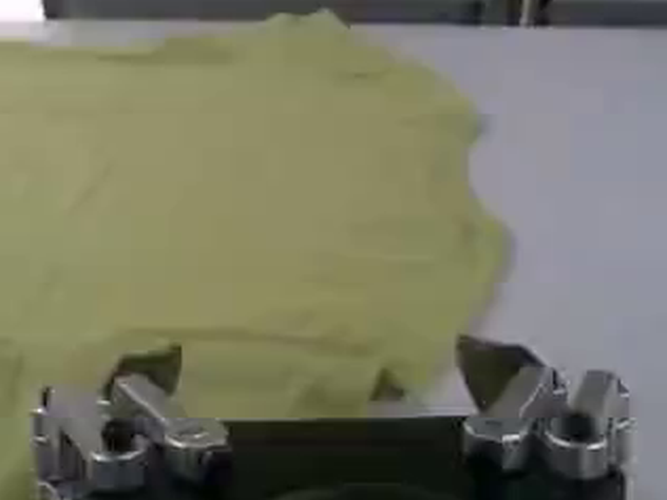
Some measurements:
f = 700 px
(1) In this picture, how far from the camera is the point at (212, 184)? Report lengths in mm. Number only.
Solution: 405
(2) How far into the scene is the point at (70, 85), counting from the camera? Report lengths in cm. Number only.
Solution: 53.0
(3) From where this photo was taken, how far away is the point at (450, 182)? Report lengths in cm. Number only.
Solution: 40.5
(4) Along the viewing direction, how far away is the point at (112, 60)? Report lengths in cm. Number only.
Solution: 57.3
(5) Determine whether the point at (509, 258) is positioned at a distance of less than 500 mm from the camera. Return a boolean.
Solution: true
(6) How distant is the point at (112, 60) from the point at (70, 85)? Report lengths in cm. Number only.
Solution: 5.7
